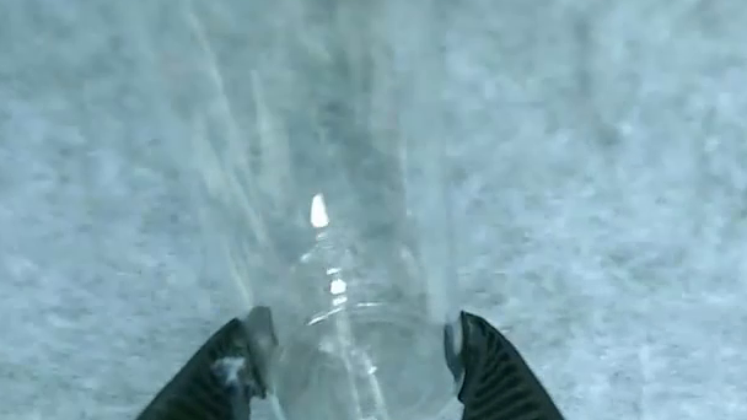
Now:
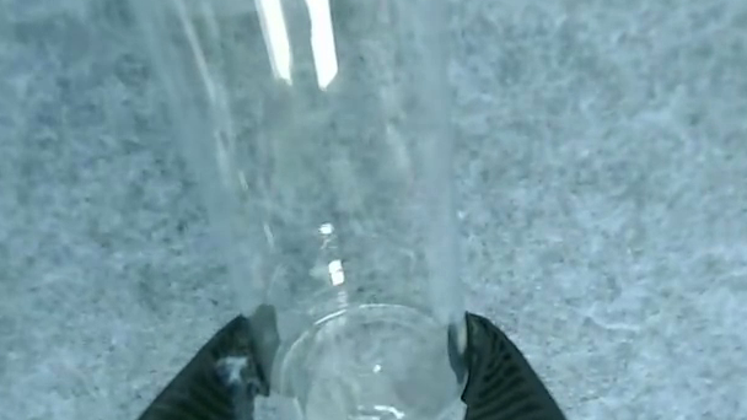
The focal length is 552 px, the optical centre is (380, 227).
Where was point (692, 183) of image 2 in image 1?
out of view
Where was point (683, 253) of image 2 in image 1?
out of view
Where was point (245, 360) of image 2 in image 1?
on the gripper
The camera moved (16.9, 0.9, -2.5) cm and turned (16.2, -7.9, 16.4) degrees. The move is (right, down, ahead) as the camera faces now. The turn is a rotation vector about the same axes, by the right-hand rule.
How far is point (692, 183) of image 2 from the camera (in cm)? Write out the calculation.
Match in image 1: out of view, so can't triangulate
Estimated depth ~ 12.1 cm
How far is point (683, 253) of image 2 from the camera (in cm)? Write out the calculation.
Match in image 1: out of view, so can't triangulate
Estimated depth ~ 12.6 cm
